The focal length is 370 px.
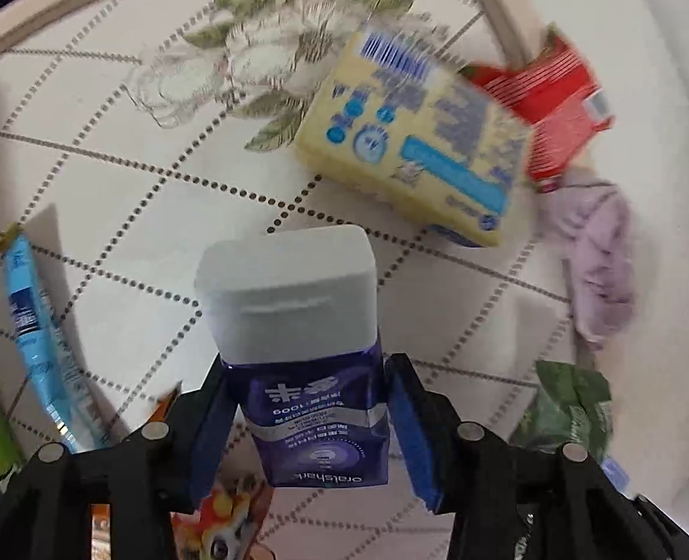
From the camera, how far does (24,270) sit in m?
0.12

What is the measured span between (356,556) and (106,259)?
0.22 m

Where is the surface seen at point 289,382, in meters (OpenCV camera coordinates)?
(-0.014, 0.027, 0.094)

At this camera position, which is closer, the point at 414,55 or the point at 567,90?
the point at 414,55

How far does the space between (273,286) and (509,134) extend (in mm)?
113

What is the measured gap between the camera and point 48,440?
141mm

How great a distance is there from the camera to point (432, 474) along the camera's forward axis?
67 millimetres

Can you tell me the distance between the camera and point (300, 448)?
0.10 meters

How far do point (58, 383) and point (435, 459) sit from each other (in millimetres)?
168

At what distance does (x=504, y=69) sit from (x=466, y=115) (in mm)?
89

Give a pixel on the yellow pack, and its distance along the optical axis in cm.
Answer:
[418, 145], 12.1 cm

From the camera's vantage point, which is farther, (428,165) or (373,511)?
(373,511)

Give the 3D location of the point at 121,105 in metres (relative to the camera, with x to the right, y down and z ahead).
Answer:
(-0.106, -0.084, 0.139)

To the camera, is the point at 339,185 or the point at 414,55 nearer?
the point at 414,55

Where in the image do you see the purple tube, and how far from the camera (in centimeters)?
(308, 360), 9.2 centimeters

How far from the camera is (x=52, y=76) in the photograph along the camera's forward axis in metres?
0.13

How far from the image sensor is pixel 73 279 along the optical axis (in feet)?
0.46

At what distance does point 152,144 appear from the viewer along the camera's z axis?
14.4cm

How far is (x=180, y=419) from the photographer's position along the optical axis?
3.09 inches
